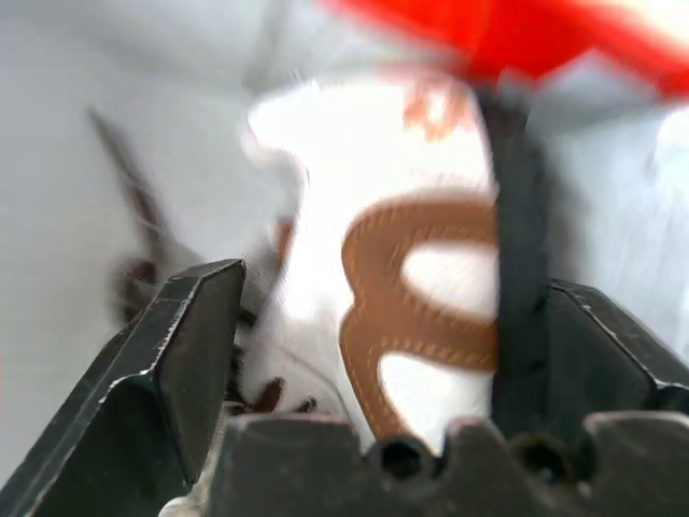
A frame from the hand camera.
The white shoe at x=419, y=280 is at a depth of 8.5 centimetres.
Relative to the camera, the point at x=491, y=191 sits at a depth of 8.7 centimetres.
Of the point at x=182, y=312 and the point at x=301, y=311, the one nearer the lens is the point at x=182, y=312.
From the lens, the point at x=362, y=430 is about 7.6 centimetres away.
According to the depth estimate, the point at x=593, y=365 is 7.3 centimetres from the camera.
